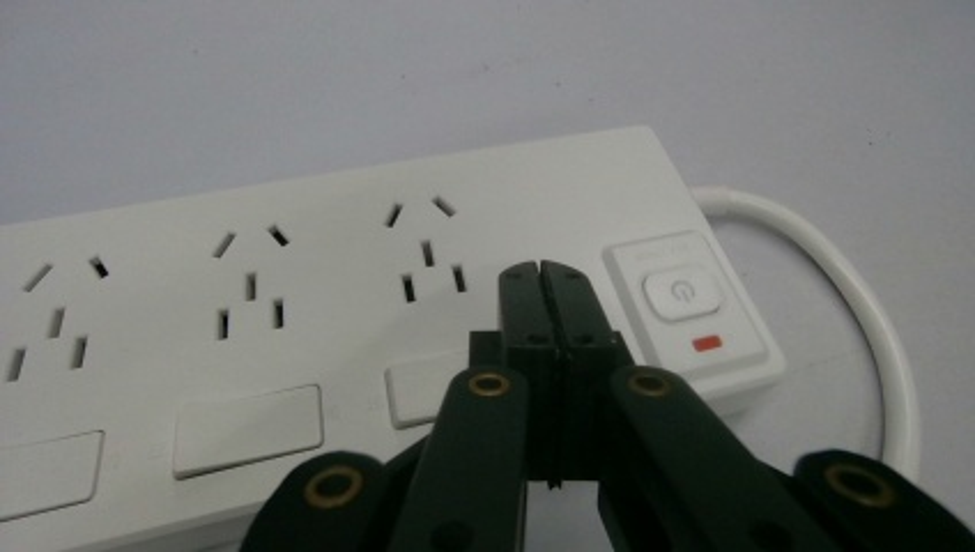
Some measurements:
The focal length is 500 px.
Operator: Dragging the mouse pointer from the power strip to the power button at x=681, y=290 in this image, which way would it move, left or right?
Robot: Right
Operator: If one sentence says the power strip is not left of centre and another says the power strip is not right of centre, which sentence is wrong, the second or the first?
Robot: The first
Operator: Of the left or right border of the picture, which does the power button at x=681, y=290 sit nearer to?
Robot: Right
